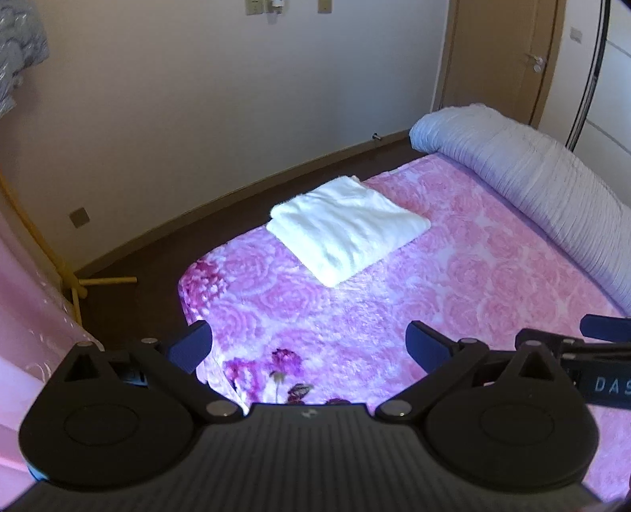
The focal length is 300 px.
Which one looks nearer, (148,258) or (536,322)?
(536,322)

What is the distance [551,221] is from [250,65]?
53.12 inches

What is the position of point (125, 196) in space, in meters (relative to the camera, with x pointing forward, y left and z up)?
(1.148, 0.870, 0.271)

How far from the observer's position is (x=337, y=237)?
0.594 metres

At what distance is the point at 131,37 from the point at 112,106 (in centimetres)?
29.2

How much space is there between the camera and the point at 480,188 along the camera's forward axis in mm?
867

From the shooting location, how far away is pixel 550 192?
0.716 meters

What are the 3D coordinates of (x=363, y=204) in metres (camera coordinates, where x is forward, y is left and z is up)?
(0.682, -0.112, 0.119)

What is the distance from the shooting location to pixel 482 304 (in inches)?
23.38

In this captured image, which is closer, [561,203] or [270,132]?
[561,203]

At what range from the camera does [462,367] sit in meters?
0.077

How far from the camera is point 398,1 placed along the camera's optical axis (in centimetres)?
126.4

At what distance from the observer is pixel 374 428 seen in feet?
0.181

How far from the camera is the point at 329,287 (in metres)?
0.588

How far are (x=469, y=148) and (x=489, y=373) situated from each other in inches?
40.14

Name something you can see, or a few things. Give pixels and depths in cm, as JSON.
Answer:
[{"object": "rolled grey-white quilt", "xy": [534, 184], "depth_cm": 74.0}, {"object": "wooden door", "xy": [506, 57], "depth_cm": 140.9}, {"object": "cream wall", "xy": [235, 96], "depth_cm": 120.3}, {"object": "pink rose-patterned bedspread", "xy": [474, 283], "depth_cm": 63.0}, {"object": "folded white garment", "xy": [349, 231], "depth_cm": 61.1}]

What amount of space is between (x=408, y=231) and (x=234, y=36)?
3.600 feet
